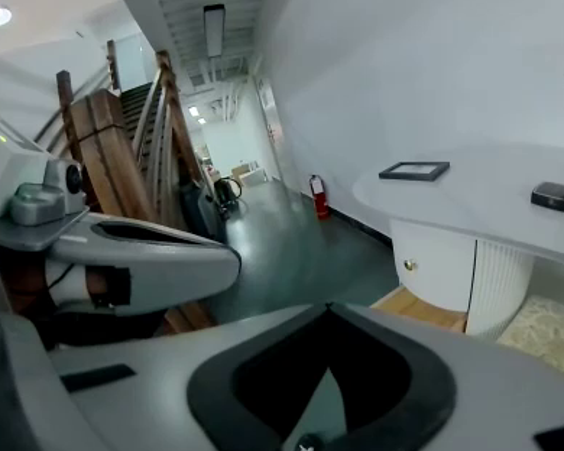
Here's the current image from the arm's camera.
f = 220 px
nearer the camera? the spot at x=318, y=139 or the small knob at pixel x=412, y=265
small knob at pixel x=412, y=265
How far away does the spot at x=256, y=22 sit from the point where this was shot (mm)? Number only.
2300
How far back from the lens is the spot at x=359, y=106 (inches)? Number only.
45
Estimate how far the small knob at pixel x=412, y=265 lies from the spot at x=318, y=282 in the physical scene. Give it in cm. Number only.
102
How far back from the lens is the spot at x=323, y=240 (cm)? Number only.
186
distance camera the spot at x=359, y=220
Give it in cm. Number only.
173
